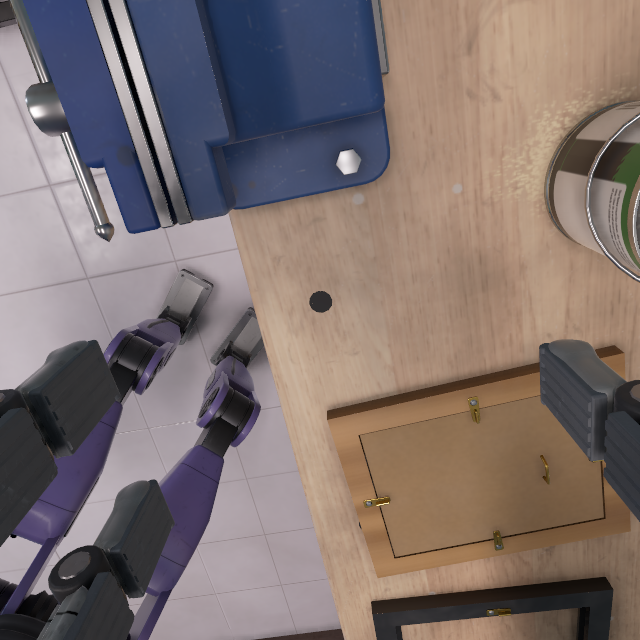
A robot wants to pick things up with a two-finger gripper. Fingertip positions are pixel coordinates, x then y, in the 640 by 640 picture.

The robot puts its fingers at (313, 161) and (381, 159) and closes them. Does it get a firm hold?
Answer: Yes

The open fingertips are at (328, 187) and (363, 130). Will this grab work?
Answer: Yes

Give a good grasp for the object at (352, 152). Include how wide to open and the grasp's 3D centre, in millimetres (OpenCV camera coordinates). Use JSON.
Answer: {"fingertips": [[324, 176], [372, 145]], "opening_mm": 38, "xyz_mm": [19, -109, 327]}

